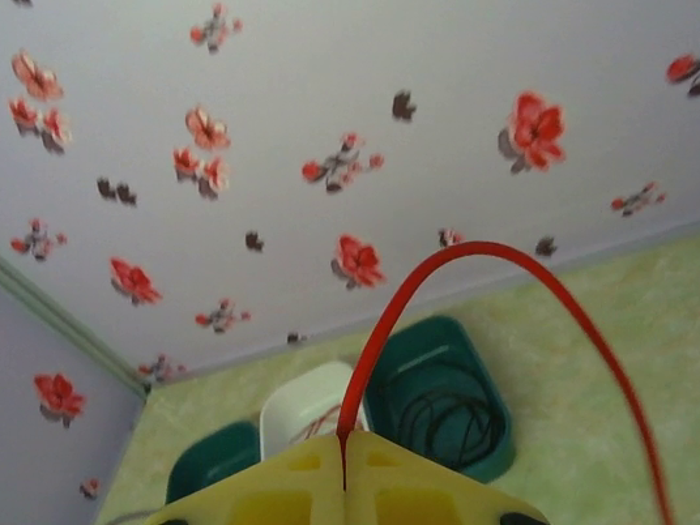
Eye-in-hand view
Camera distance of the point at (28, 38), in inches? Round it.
approx. 26 inches

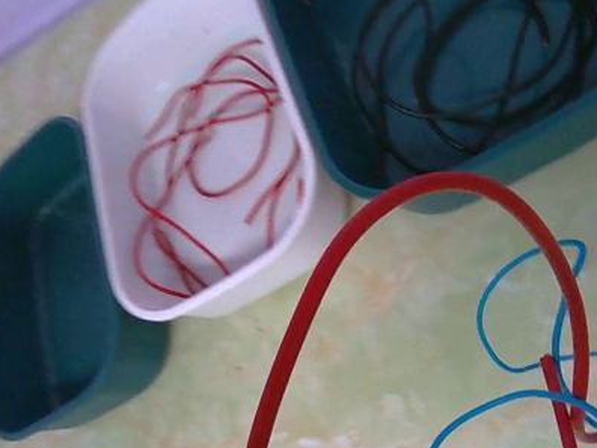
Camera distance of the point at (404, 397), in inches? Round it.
approx. 13 inches

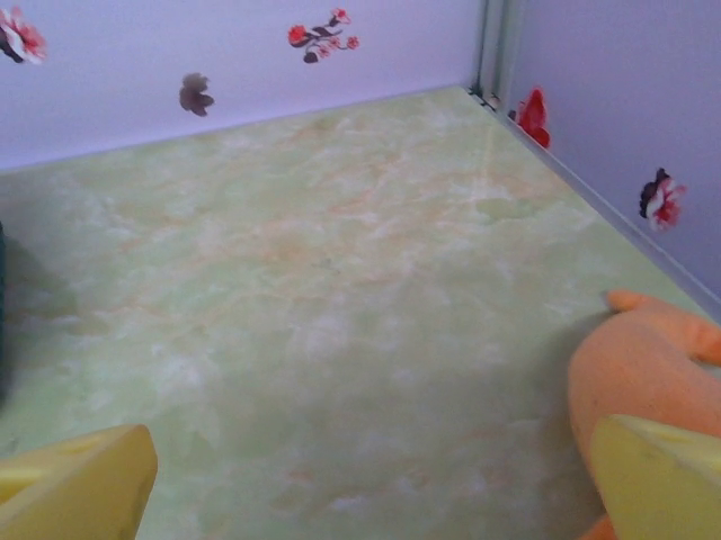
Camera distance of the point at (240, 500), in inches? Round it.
approx. 7 inches

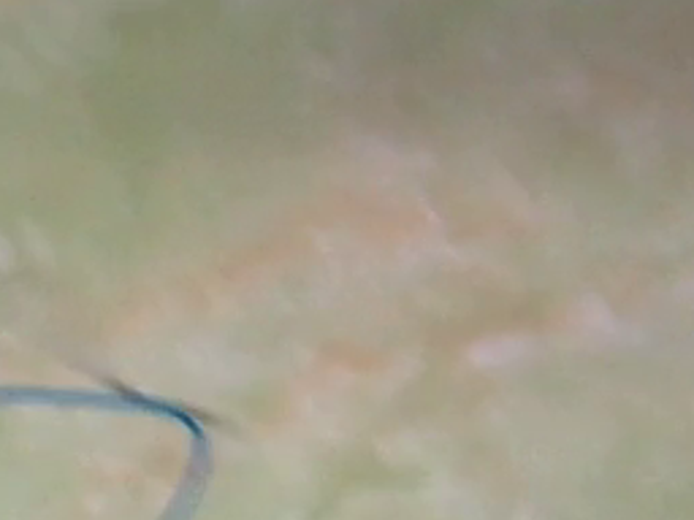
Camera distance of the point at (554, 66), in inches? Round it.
approx. 9 inches

